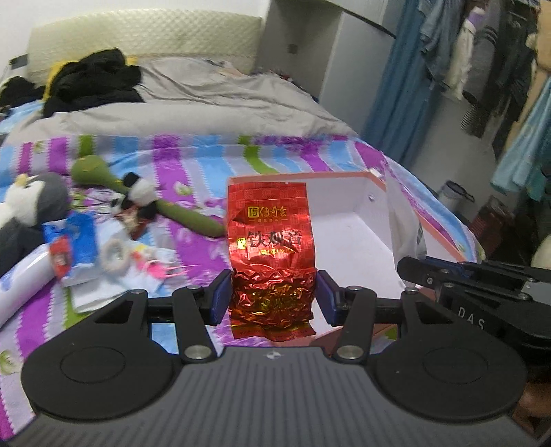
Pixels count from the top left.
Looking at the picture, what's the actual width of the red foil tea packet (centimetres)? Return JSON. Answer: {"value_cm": 5.1}
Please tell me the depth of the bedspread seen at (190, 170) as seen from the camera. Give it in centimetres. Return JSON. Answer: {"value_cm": 62.8}
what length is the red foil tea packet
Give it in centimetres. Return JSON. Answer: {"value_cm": 10.0}
